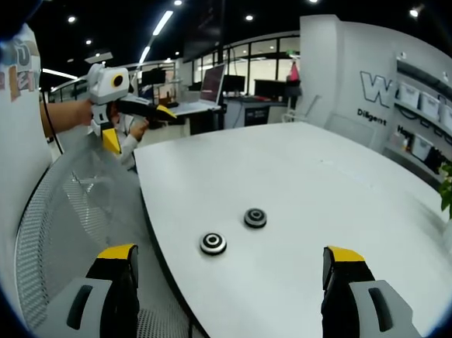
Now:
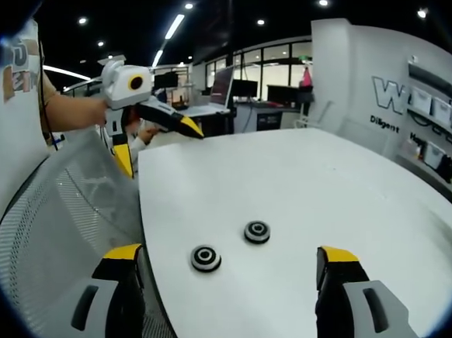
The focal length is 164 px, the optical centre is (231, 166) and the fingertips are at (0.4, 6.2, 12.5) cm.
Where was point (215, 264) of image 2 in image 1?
[221, 248]
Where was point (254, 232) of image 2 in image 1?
[253, 218]
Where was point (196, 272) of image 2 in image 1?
[205, 256]
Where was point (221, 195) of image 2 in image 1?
[220, 187]
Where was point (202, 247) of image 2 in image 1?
[209, 233]
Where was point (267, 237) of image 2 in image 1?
[264, 222]
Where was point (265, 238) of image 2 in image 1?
[262, 223]
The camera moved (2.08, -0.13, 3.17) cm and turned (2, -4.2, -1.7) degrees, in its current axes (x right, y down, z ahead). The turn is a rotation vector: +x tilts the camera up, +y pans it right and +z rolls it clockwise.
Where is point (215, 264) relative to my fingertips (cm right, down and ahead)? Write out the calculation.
In image 1: (221, 248)
Lens distortion: too large to triangulate
Depth ≈ 19.3 cm
Right of the camera ≈ -2.1 cm
Down from the camera ≈ 13.3 cm
Offset = (right, down, depth) - fingertips = (-2.1, 13.3, 19.3) - (0.4, 6.2, 12.5) = (-2.5, 7.1, 6.8) cm
Between the fingers? no
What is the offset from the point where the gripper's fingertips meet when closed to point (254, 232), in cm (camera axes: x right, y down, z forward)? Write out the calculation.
In image 1: (253, 218)
Lens distortion: small
With the camera's turn undone = (253, 218) rotated by (-2, 4.2, 1.7) degrees = (264, 226)
Disparity in x = 264 - 254 = 10 px
Pixels from centre = 264 - 231 = 33 px
Depth = (focal length * move right - pixels from centre * move ahead) / disparity = (164 * 2.08 - 33 * 3.17) / 10 = (341.12 - 104.61) / 10 = 236.51 / 10 = 23.7 cm
Right of the camera ≈ 3.6 cm
Down from the camera ≈ 10.0 cm
Offset = (right, down, depth) - fingertips = (3.6, 10.0, 23.7) - (0.4, 6.2, 12.5) = (3.2, 3.8, 11.2) cm
Between the fingers? no
